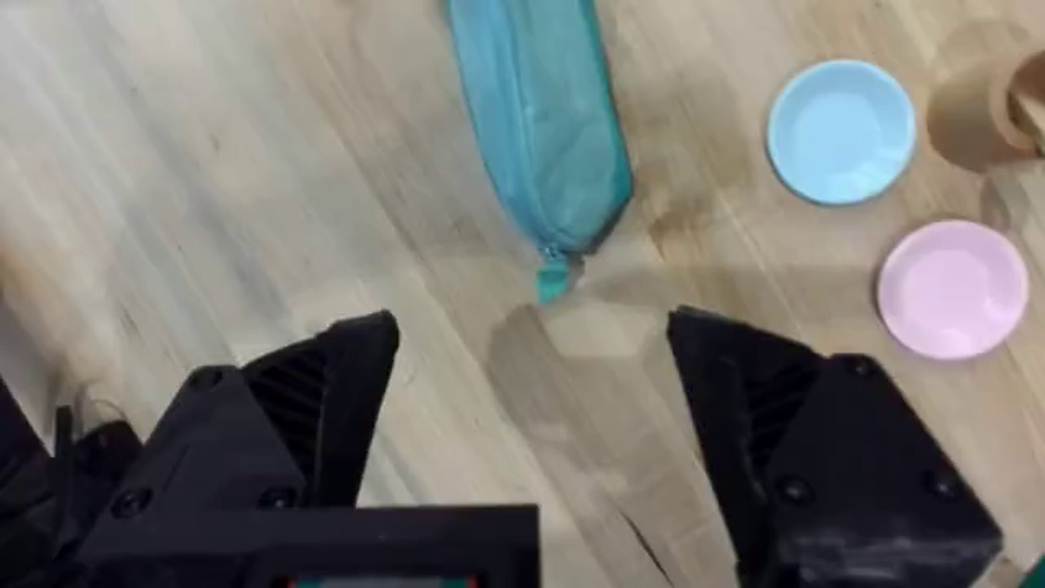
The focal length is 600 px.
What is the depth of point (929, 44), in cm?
33.9
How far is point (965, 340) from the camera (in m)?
0.34
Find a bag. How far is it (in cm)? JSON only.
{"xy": [531, 62], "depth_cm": 28.0}
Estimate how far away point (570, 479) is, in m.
0.39
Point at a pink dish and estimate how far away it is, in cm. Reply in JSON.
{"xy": [952, 278], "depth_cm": 34.4}
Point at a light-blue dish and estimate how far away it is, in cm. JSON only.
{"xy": [843, 131], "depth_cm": 34.1}
